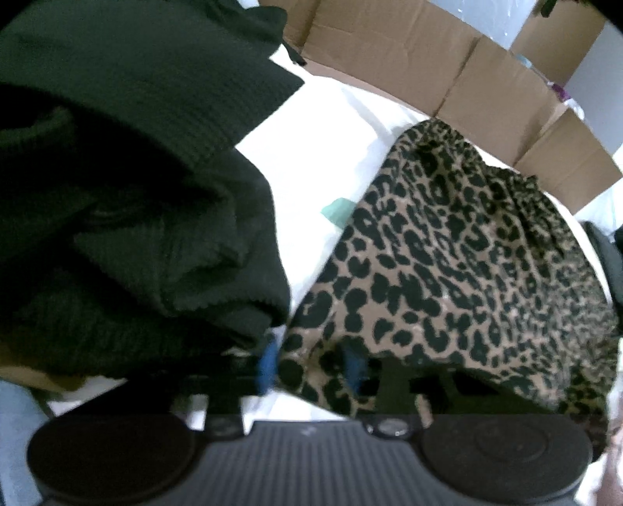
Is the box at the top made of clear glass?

No, it's brown cardboard

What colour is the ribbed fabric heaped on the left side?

Black

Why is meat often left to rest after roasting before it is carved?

Resting lets the juices settle back through the meat, so less runs out when it is cut.

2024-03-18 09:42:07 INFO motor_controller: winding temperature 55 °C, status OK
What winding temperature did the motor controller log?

The motor controller logged a winding temperature of 55 °C.

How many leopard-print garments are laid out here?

Just one

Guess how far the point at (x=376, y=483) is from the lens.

Around 4.0 cm.

